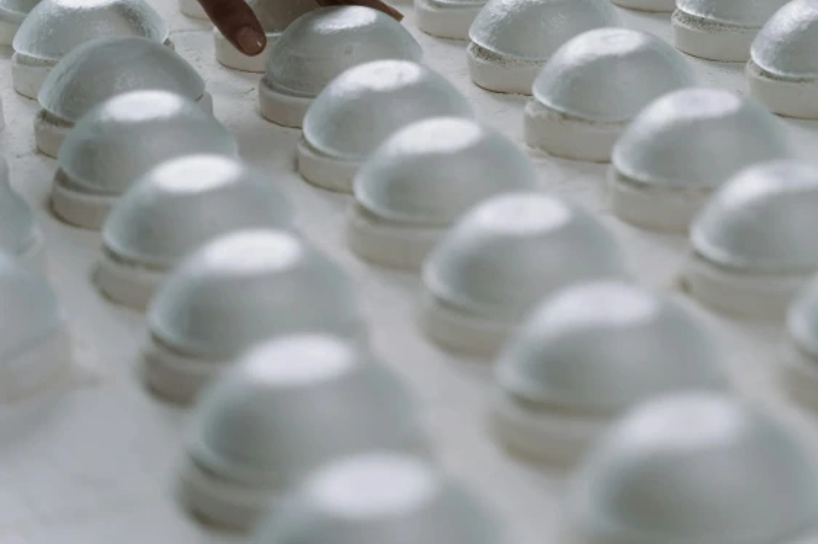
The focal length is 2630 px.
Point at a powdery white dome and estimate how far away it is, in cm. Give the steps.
Location: (288, 422)
Edge pixels: (181, 480), (390, 373)
Size in pixels = sqrt((390 - 181)^2 + (480 - 373)^2) = 235 px
Physical size ≈ 11.5 cm
Distance from the camera = focal length * physical size / size in pixels = 2630 * 11.5 / 235 = 128.7 cm
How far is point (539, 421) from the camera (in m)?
1.31
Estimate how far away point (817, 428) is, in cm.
133.9
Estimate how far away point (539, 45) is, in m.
1.71
